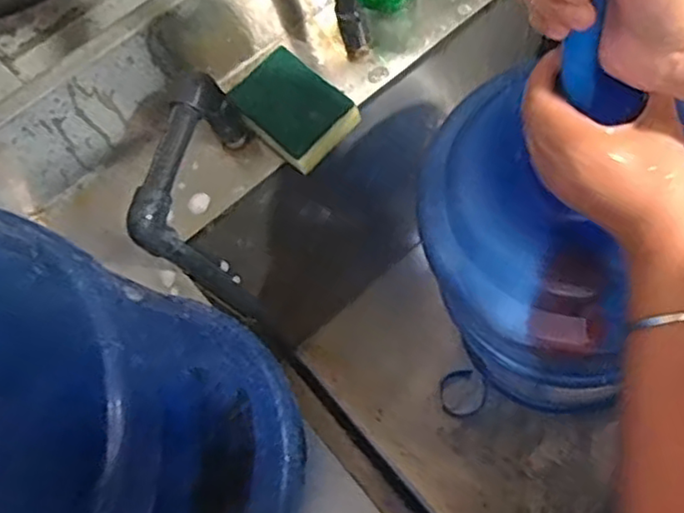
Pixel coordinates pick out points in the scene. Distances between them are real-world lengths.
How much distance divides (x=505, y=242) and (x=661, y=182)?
132 millimetres

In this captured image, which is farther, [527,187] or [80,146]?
[80,146]

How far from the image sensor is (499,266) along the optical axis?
0.463 meters

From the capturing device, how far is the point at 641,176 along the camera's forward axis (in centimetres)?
34.9

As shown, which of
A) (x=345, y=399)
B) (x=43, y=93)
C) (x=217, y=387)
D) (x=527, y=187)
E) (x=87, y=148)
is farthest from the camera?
(x=345, y=399)

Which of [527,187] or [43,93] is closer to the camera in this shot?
[527,187]

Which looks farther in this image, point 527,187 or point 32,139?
point 32,139

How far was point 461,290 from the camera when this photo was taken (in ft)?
1.607

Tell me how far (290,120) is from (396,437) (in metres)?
0.455

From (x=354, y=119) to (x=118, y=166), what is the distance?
0.229m

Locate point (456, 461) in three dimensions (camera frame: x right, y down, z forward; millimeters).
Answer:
(149, 267, 820)

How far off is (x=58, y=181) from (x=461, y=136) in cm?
37.0

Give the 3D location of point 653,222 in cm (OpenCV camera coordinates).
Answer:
(18.1, -2.0, 35.3)

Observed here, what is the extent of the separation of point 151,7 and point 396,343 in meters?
0.516

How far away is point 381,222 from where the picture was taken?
972 millimetres

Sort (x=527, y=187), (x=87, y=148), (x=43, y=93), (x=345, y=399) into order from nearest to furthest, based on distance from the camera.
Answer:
(x=527, y=187) < (x=43, y=93) < (x=87, y=148) < (x=345, y=399)

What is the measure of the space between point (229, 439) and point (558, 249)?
0.245 m

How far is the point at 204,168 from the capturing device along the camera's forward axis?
63.5cm

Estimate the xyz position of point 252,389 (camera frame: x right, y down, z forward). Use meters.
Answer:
(-0.054, 0.084, 0.421)

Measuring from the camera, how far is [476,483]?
2.648 ft

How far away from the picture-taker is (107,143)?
2.095 feet

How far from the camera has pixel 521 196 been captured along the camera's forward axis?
452 millimetres

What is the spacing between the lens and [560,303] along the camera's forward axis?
439 millimetres
